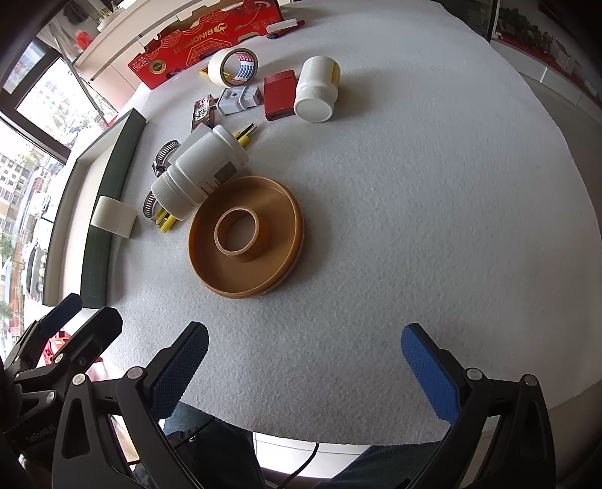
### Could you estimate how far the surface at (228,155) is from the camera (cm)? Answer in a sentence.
The depth is 14.0cm.

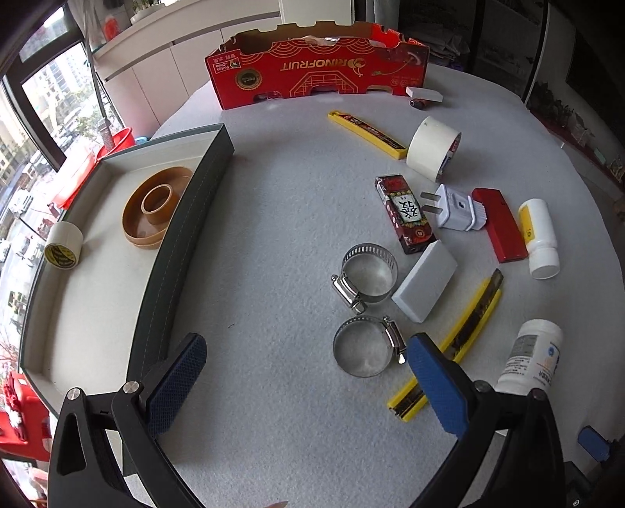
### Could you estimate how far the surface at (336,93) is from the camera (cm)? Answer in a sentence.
The depth is 26.4cm.

